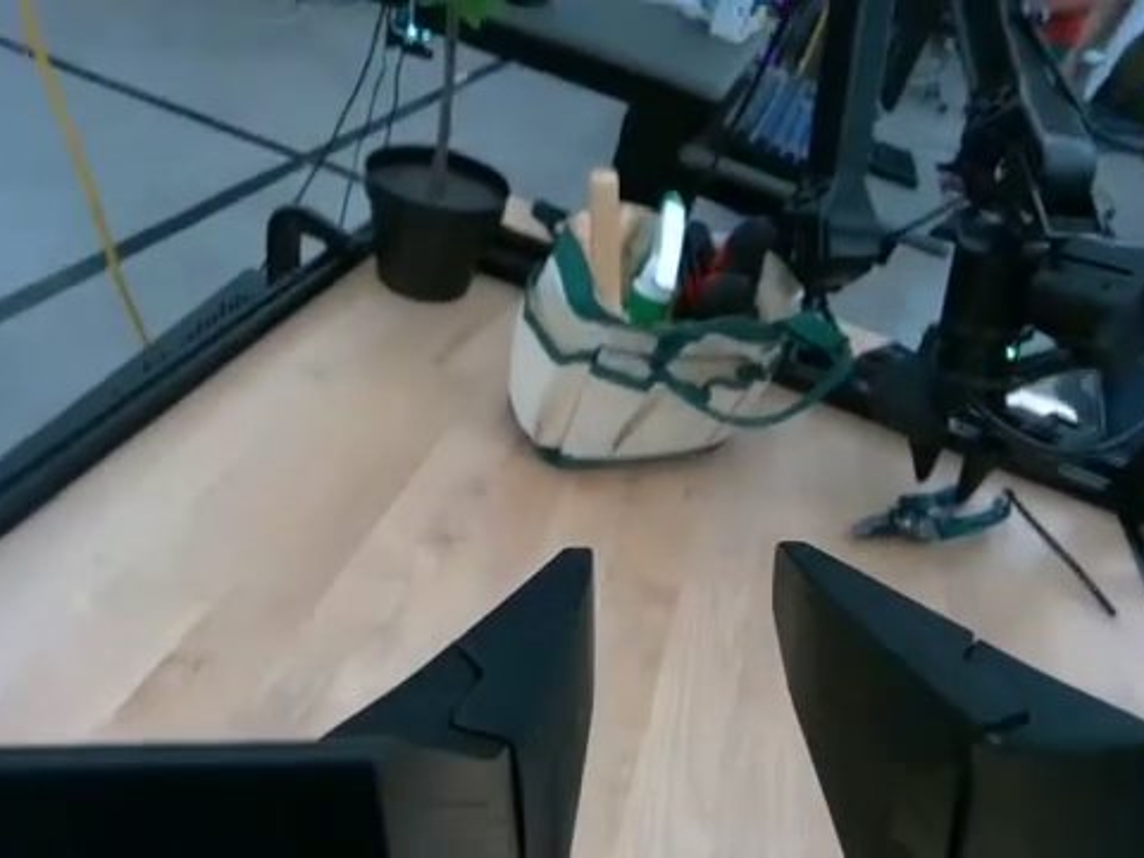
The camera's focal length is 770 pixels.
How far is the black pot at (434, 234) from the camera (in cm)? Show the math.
Physical size ≈ 9.5 cm
Opposite edges: (371, 208), (488, 241)
Size in the image = √((488 − 371)² + (241 − 208)²) = 122 px
Depth = focal length × physical size ÷ size in the image = 770 × 9.5 ÷ 122 = 60.0 cm
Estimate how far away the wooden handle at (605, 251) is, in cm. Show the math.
Physical size ≈ 7.7 cm
Opposite edges: (605, 170), (605, 301)
Size in the image = 301 − 170 = 131 px
Depth = focal length × physical size ÷ size in the image = 770 × 7.7 ÷ 131 = 45.3 cm
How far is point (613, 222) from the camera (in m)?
0.448
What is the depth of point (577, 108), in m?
3.754
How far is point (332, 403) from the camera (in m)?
0.536
